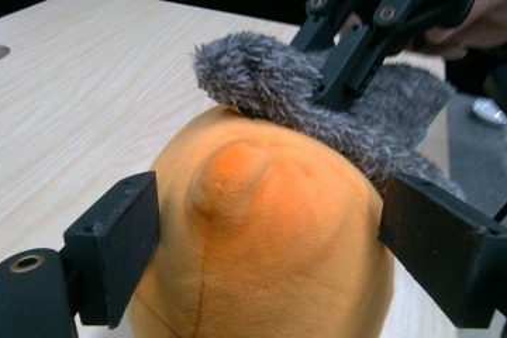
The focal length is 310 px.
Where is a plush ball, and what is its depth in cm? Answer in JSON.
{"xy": [271, 265], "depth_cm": 8.1}
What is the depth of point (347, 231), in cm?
8.7
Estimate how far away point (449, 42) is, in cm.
17.7
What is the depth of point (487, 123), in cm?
135.6
